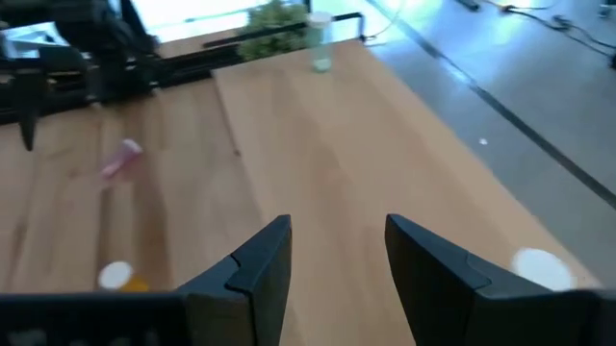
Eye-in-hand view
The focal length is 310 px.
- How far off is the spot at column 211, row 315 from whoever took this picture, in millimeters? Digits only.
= 41
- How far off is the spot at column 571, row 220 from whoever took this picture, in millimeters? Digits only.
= 1324
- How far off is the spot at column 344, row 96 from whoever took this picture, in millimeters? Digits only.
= 334
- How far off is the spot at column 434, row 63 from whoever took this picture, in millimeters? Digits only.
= 2098
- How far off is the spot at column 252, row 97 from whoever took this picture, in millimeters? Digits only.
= 336
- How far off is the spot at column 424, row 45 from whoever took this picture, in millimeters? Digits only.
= 2238
